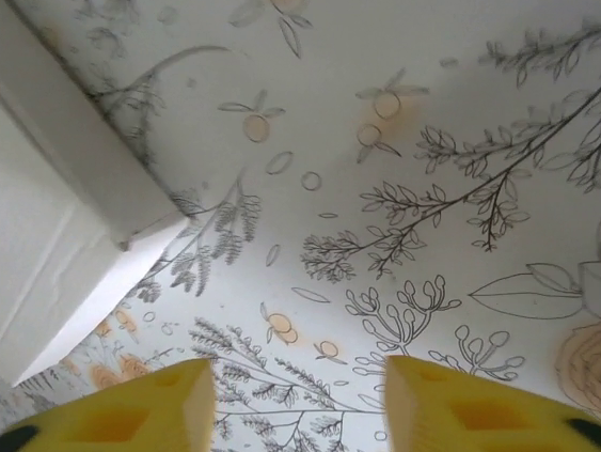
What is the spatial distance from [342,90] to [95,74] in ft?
0.31

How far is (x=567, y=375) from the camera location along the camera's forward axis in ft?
0.37

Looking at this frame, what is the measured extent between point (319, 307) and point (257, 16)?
3.61 inches

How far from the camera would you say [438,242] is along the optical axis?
11.3 cm

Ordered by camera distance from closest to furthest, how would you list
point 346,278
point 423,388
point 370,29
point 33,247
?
point 423,388 → point 370,29 → point 346,278 → point 33,247

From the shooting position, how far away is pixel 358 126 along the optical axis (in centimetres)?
10.8

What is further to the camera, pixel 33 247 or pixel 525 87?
pixel 33 247

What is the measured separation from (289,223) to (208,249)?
4.0 cm

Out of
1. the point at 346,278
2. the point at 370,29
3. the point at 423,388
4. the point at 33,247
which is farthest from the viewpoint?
the point at 33,247

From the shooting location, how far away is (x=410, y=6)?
91 mm

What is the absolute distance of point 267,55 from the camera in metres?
0.11

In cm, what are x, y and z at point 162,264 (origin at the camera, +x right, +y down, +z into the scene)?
(-5.8, 1.6, 17.5)

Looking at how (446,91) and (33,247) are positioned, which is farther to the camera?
(33,247)

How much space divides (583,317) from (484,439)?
0.06m

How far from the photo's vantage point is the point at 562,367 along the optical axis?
11.2 cm

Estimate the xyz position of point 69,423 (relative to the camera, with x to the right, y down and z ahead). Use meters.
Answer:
(-0.036, 0.031, 0.065)

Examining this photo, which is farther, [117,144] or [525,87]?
[117,144]

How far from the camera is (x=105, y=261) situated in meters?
0.14

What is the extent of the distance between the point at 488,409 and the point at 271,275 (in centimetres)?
8.8

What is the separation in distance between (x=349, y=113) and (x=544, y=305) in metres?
0.07

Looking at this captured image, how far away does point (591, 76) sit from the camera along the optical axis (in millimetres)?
82

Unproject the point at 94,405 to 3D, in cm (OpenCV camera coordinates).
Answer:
(-3.5, 3.0, 7.0)

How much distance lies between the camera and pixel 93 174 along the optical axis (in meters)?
0.14
